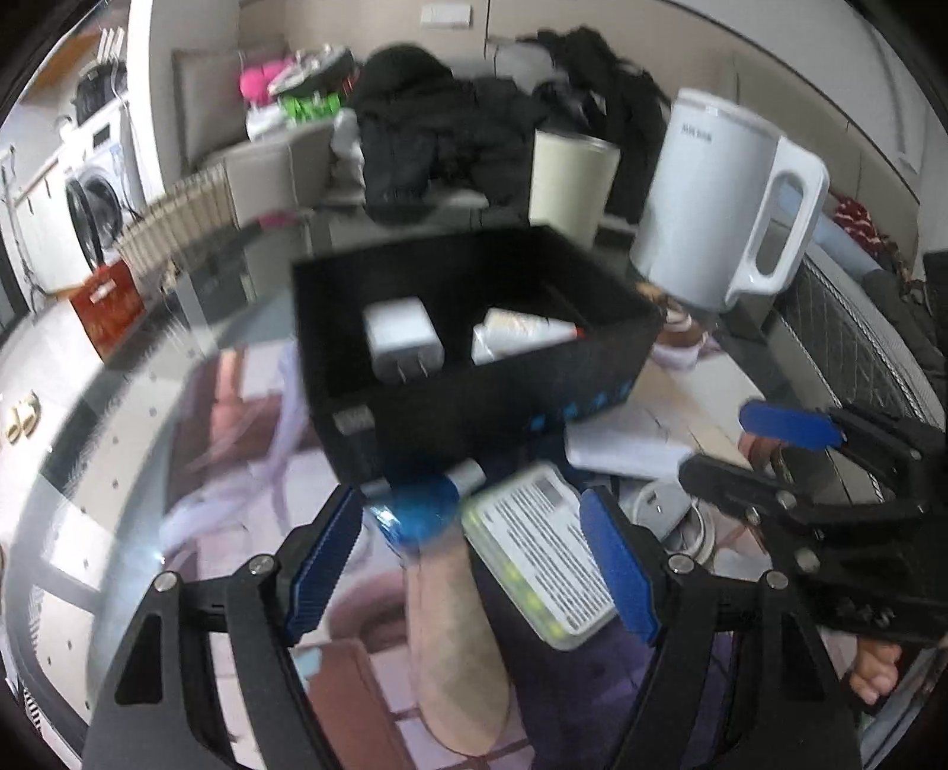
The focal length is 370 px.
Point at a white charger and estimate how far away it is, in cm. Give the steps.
Pixel: (406, 349)
Edge pixels: (368, 347), (436, 333)
Size in the image = √((436 − 368)² + (347 − 333)²) = 69 px
Actual size ≈ 4.0 cm
Distance = focal length × actual size ÷ size in the image = 370 × 4.0 ÷ 69 = 21.4 cm
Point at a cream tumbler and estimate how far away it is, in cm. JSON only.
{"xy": [574, 167], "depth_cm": 27.5}
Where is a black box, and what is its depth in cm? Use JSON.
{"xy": [413, 429], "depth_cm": 14.2}
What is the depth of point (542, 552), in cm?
14.1
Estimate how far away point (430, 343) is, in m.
0.210
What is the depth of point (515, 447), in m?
0.194
